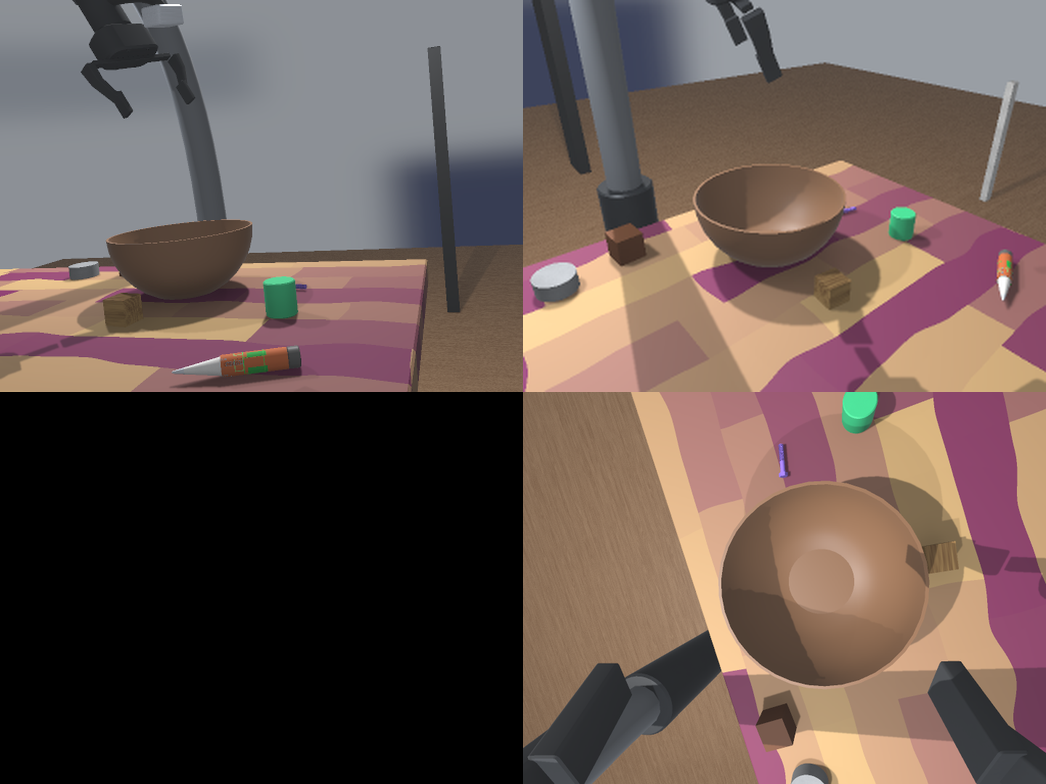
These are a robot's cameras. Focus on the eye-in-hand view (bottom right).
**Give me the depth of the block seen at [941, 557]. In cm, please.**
28.8 centimeters

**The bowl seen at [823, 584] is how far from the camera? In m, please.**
0.338 meters

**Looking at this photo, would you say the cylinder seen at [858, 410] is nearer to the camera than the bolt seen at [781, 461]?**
yes

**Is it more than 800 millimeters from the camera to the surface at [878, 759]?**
no

